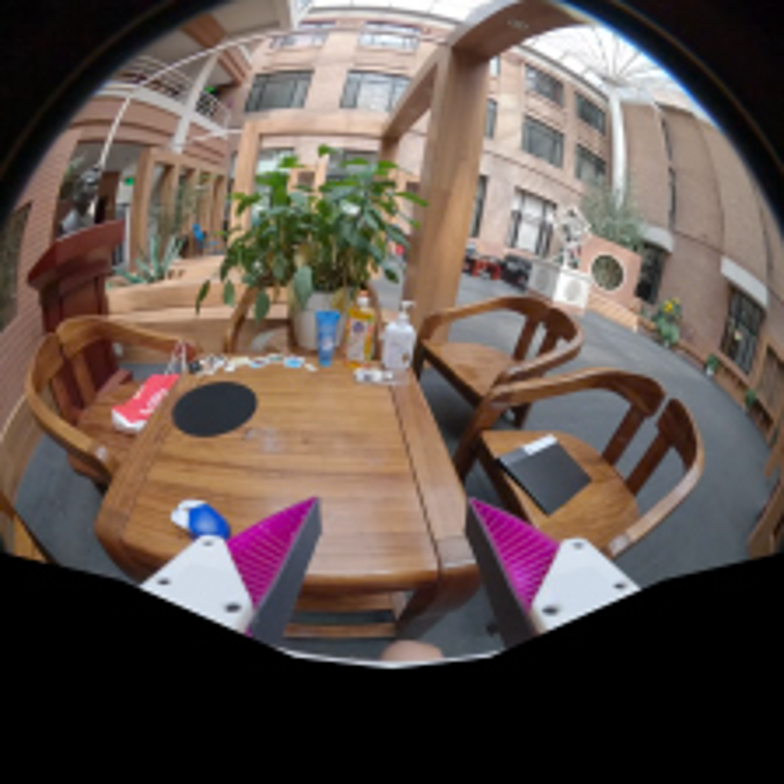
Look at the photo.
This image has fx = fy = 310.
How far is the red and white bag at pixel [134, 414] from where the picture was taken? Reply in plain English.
Close to 68.1 cm.

